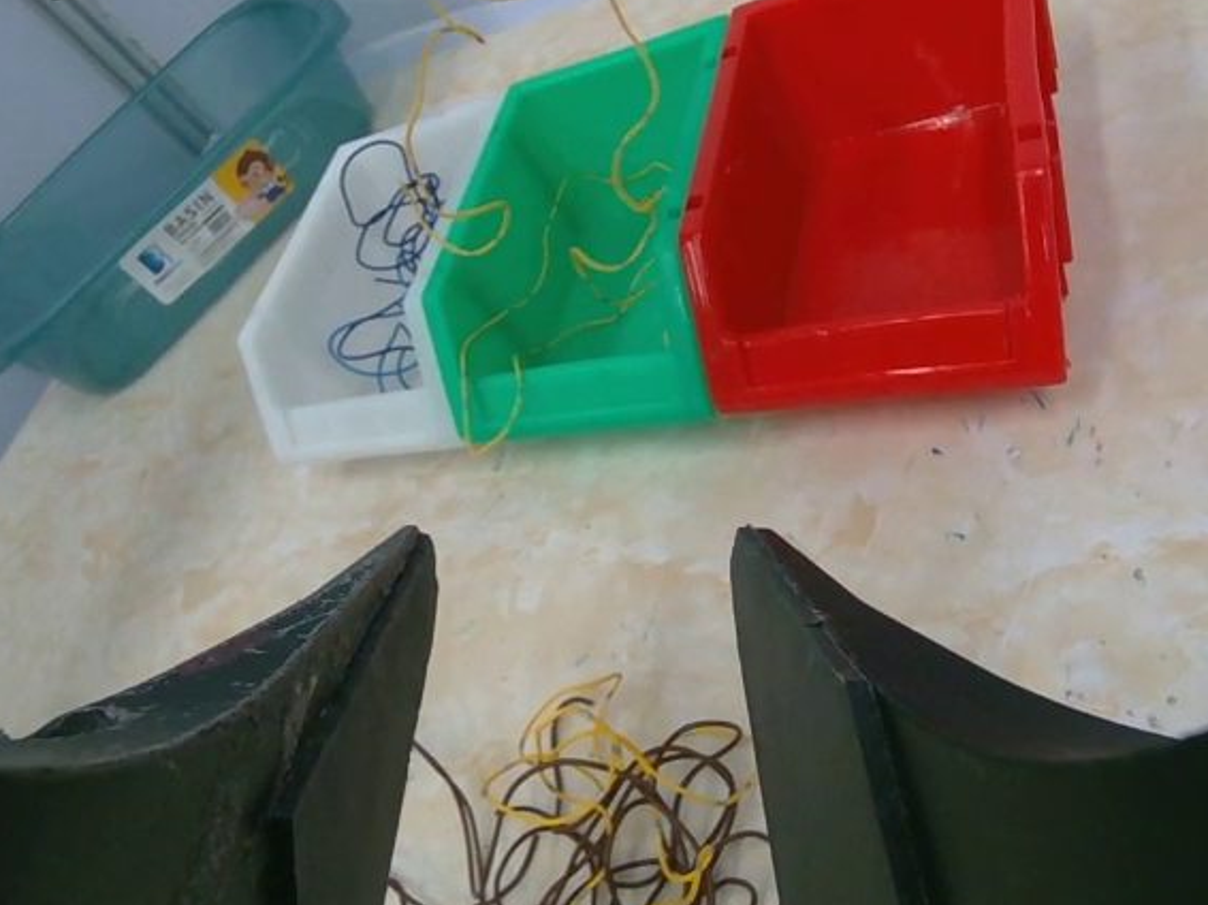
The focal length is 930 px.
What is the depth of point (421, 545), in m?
0.138
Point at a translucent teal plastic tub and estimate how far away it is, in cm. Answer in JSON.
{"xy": [154, 216], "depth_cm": 61.0}
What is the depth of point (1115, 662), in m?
0.260
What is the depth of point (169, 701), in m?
0.079
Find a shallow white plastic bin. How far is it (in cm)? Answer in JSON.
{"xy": [342, 368], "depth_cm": 48.6}
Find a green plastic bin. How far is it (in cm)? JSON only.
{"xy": [620, 376], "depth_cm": 36.2}
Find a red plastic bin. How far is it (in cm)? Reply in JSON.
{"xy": [878, 250], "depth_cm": 38.8}
